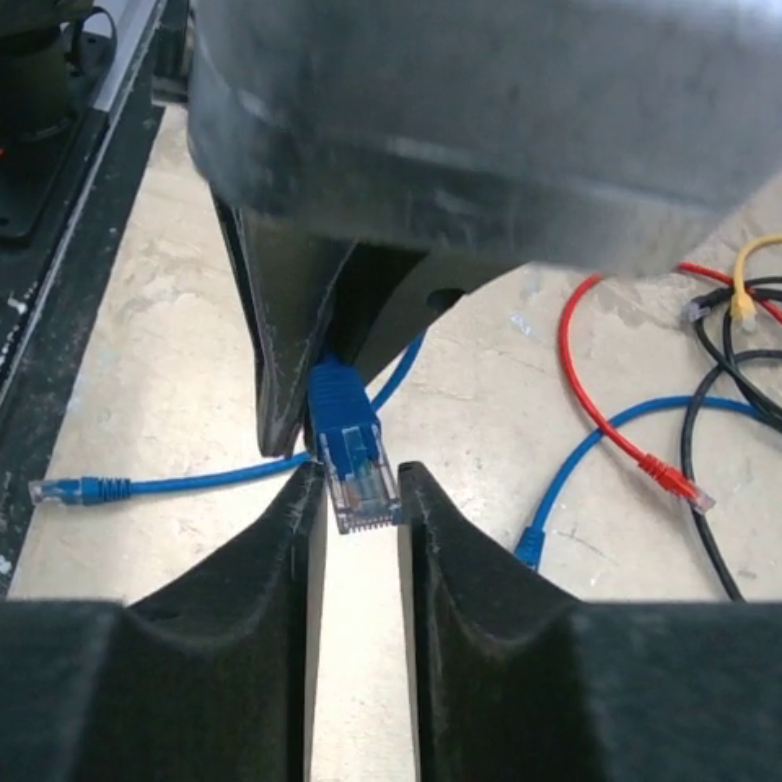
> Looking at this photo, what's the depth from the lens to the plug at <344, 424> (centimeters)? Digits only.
14
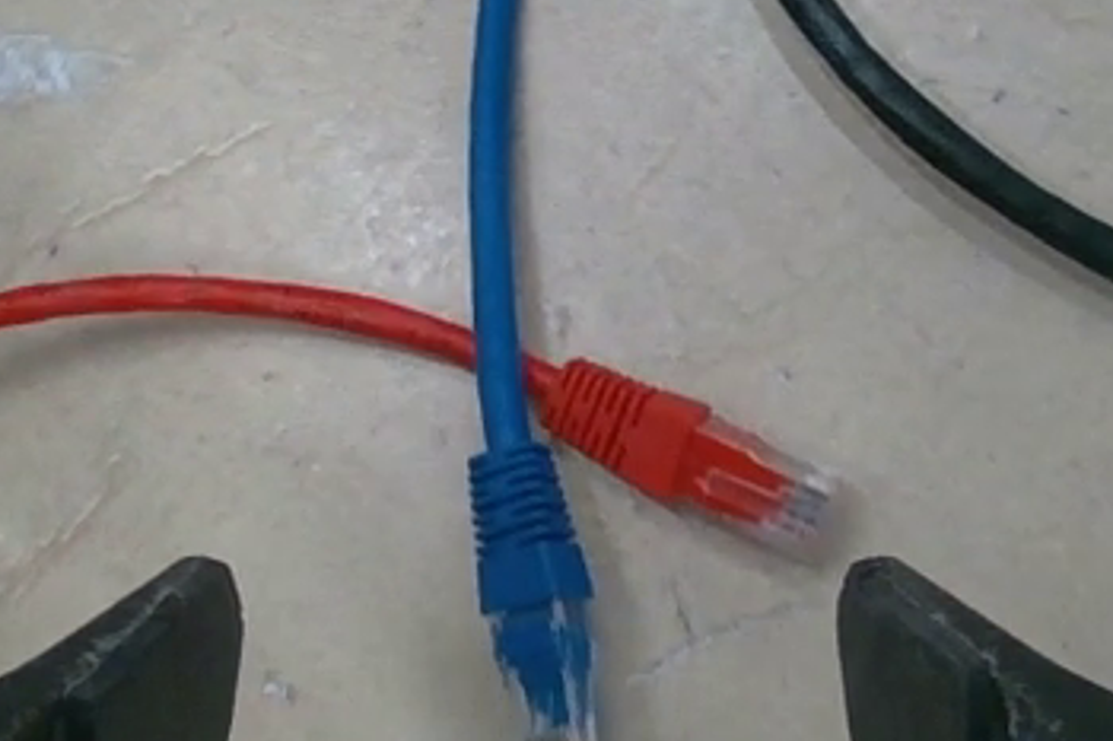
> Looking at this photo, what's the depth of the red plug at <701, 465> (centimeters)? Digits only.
19
